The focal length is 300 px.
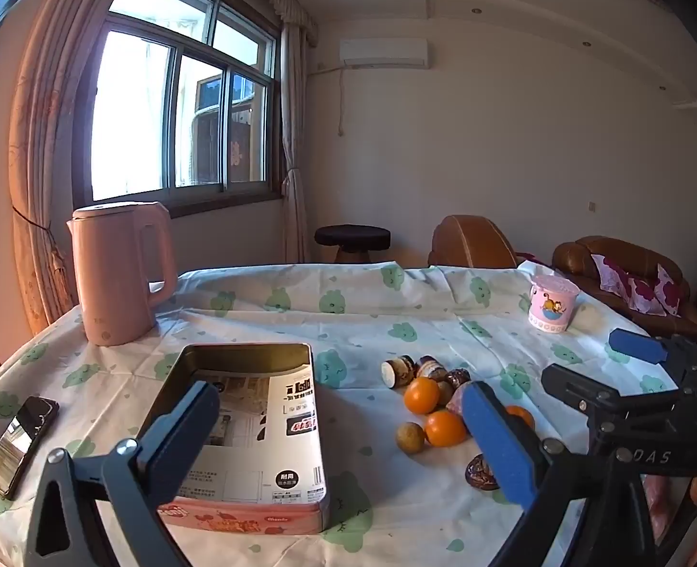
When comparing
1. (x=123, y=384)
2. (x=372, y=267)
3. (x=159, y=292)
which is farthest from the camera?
(x=372, y=267)

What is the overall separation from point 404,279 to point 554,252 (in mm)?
2479

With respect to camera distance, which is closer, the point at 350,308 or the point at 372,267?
the point at 350,308

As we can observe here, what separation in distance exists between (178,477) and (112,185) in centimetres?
141.5

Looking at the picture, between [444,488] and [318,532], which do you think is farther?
[444,488]

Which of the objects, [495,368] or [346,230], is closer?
[495,368]

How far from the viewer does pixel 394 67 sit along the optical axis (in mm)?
2101

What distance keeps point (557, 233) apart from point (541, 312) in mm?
2441

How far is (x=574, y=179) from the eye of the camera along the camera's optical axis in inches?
78.83

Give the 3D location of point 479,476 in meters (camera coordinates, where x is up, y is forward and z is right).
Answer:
(-0.151, 0.179, 0.107)

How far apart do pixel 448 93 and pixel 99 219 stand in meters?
2.68

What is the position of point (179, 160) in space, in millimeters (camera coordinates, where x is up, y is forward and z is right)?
(706, 1341, -936)

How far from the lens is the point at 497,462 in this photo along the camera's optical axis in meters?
0.07

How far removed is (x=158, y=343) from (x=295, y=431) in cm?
27.2

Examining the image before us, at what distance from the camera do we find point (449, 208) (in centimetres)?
241.8

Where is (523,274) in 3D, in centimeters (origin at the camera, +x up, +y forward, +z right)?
(2.4, 57.1, 38.8)

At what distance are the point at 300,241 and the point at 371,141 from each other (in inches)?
43.02

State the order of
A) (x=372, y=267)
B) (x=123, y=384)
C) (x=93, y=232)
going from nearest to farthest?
(x=123, y=384), (x=93, y=232), (x=372, y=267)

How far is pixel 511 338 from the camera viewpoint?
0.42 m

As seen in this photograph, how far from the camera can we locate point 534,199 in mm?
2184

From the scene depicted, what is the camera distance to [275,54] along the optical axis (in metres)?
1.90

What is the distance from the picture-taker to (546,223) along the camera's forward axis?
2.21 meters

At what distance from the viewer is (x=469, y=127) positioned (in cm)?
214.2
